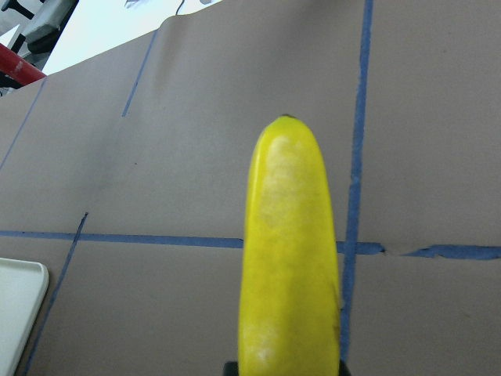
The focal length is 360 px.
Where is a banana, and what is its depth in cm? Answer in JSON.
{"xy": [290, 293], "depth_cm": 11.2}
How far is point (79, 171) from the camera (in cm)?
59.9
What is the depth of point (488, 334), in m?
0.227
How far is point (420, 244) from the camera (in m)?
0.271
